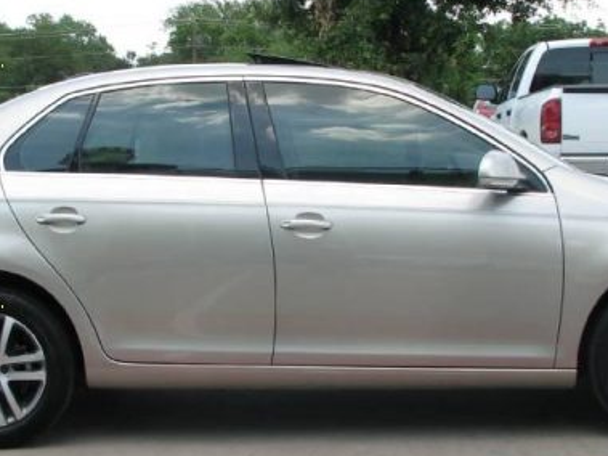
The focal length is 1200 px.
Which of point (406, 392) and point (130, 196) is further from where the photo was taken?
point (406, 392)

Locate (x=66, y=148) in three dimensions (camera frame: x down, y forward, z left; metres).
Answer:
(-0.36, 5.43, 1.07)

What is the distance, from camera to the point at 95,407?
6251 millimetres

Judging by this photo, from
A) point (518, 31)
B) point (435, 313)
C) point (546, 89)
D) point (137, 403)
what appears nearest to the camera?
point (435, 313)

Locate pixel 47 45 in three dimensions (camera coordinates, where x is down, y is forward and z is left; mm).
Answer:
(-6032, 39907, 8504)

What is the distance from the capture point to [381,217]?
5230 mm

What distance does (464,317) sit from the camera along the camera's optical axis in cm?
526

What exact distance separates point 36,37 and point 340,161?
121 ft

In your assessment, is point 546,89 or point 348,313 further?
point 546,89

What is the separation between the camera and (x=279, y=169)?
534 cm

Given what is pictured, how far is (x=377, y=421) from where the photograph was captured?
589 centimetres

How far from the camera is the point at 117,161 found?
5.41m

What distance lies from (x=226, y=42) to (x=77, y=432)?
25744mm

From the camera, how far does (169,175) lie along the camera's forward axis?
17.6 feet

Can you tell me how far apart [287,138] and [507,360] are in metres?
1.38

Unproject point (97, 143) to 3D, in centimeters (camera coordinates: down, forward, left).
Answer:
(-38, 545, 94)

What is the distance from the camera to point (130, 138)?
214 inches

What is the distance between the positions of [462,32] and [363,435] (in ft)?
57.2

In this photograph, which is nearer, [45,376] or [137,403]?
[45,376]

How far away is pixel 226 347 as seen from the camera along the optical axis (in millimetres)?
5311

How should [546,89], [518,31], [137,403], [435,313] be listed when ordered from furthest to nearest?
1. [518,31]
2. [546,89]
3. [137,403]
4. [435,313]

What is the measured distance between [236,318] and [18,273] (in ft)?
3.17

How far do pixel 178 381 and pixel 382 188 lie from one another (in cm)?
124
